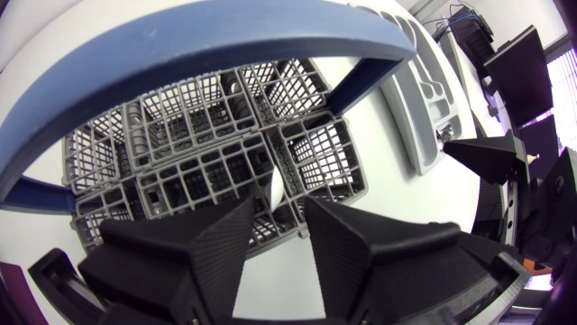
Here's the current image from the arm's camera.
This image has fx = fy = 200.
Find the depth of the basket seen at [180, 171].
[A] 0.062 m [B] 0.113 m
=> [B] 0.113 m
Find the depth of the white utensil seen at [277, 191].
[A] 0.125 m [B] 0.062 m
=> [A] 0.125 m
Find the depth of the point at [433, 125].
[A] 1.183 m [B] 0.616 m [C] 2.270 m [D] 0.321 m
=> [D] 0.321 m
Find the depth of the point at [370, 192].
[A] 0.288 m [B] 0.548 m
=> [A] 0.288 m
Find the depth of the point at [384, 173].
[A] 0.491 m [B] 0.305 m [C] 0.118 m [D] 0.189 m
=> [B] 0.305 m
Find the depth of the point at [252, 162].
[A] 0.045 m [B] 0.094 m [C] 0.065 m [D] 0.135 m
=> [D] 0.135 m
